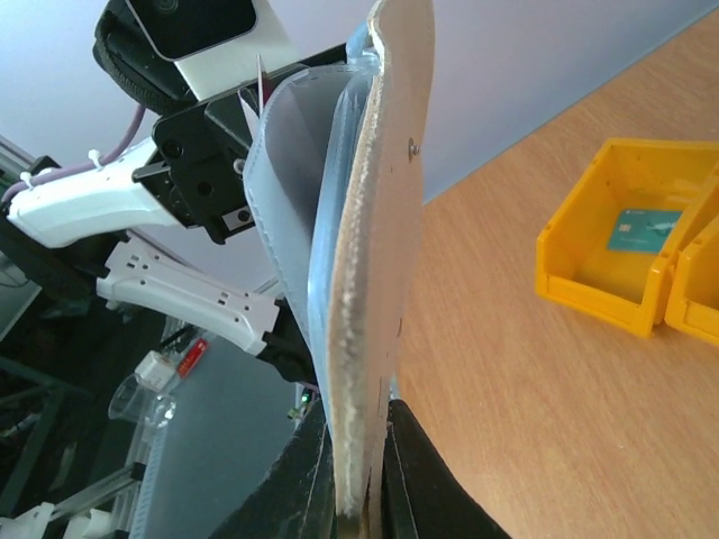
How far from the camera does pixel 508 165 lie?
26.09 inches

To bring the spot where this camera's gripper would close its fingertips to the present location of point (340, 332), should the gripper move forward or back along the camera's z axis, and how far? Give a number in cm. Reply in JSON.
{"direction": "back", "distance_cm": 2.8}

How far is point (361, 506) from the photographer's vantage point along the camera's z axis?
6.6 cm

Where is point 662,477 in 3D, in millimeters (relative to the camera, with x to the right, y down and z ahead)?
(240, 166, 343)

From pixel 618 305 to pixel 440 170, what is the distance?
17.11 inches

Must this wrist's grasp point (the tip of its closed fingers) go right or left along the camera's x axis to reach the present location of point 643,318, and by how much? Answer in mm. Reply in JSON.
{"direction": "right", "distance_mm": 247}

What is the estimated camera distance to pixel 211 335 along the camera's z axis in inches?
37.17

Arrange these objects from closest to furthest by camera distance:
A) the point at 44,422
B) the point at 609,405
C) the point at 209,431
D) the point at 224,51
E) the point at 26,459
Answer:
the point at 224,51 → the point at 609,405 → the point at 209,431 → the point at 26,459 → the point at 44,422

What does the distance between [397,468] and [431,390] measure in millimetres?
483

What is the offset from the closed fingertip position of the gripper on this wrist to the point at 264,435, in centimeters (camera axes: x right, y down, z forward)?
(-13.8, 21.9, 56.5)

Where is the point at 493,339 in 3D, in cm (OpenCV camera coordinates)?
(15.8, 8.5, 50.9)

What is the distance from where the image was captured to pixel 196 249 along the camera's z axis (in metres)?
0.831

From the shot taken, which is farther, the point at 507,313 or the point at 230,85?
the point at 507,313

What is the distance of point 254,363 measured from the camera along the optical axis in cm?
78.3

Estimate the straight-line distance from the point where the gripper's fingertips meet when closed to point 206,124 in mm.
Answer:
142

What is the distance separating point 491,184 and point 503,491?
423 millimetres

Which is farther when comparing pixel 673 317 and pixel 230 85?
pixel 673 317

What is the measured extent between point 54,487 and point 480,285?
10.970 feet

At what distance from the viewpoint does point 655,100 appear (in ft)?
1.822

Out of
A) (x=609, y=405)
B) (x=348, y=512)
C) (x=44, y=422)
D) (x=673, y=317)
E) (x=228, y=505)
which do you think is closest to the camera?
(x=348, y=512)

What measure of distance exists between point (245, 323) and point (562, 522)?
363mm

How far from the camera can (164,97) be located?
0.255 metres

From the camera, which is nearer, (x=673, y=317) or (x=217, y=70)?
(x=217, y=70)

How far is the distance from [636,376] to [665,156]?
214mm

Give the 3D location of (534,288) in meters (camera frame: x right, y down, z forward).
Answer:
(0.207, 0.025, 0.514)

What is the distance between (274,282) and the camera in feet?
2.912

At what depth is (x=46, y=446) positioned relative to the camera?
2.968 metres
